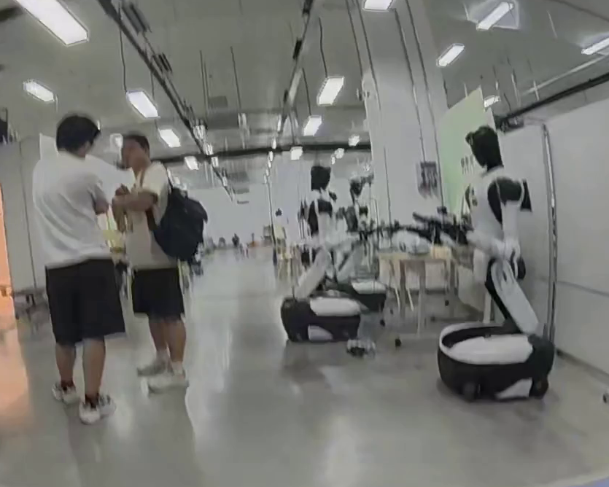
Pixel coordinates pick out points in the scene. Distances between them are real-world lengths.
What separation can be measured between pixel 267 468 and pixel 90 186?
1.63 metres

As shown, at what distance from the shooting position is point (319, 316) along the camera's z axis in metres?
3.62

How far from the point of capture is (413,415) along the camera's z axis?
212.5 centimetres

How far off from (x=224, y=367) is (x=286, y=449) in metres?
1.38

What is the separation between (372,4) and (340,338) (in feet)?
11.91

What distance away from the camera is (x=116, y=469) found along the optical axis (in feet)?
4.84

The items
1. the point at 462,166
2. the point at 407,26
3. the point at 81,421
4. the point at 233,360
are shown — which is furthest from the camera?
the point at 407,26

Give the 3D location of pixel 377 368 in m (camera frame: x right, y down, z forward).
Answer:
(0.557, 0.872, 2.927)

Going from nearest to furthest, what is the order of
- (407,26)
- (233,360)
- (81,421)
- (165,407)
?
(81,421)
(165,407)
(233,360)
(407,26)

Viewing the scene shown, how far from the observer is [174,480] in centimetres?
145.0

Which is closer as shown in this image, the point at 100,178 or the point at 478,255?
the point at 100,178

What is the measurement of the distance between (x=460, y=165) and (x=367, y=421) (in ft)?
9.48

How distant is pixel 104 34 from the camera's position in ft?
21.30

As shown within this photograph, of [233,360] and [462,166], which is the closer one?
[233,360]

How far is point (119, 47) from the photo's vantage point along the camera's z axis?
6965 millimetres

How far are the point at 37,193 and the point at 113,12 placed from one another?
10.395 ft

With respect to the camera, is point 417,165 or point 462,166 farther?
point 417,165

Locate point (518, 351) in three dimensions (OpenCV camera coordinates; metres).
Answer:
(1.278, 0.539, 2.211)

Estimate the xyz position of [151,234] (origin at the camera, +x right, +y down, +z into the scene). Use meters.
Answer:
(-0.951, -0.074, 2.488)

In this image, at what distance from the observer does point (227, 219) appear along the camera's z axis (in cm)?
795.2

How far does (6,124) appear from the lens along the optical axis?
5.83 meters

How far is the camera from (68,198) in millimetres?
1860

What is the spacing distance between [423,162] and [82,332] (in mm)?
5219
